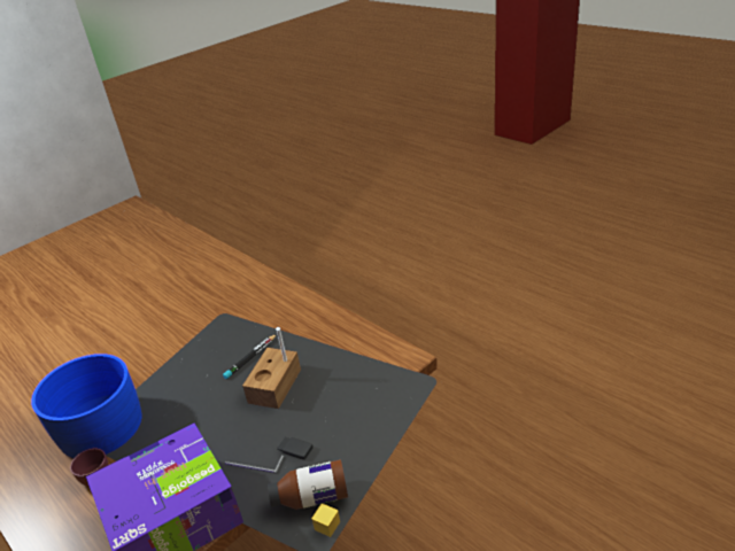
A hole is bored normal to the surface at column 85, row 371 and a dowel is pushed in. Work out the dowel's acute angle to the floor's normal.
89 degrees.
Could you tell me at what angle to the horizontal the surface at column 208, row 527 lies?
90 degrees.
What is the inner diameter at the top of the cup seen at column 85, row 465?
1.8 inches.
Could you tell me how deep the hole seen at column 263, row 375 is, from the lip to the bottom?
0.3 inches.
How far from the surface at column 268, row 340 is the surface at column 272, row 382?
5.9 inches.
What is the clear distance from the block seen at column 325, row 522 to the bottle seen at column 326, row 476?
0.2 inches.
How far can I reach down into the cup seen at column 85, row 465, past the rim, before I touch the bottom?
1.1 inches.
